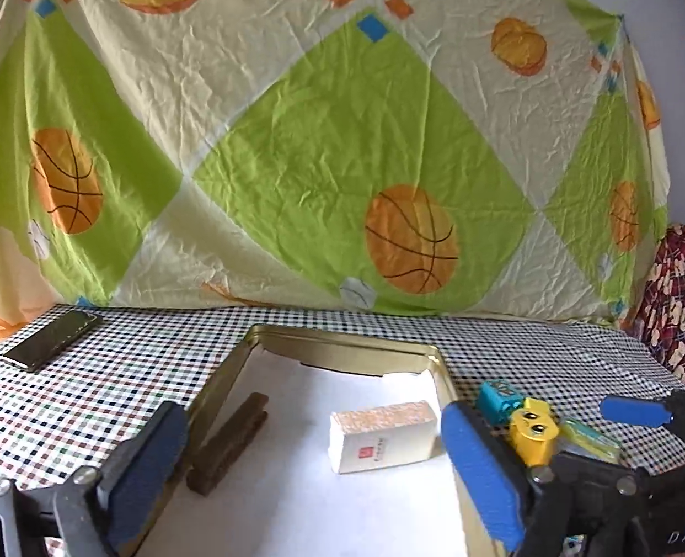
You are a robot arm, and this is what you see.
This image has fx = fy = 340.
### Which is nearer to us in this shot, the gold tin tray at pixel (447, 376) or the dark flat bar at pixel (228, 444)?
Going with the dark flat bar.

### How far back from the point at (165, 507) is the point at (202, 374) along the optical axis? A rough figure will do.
Depth difference is 172 millimetres.

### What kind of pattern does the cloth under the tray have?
small checks

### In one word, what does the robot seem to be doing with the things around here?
Sorting

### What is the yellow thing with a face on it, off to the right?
It looks like a small yellow toy or figurine with a cute face.

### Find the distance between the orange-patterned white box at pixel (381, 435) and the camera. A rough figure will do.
216 millimetres or so.

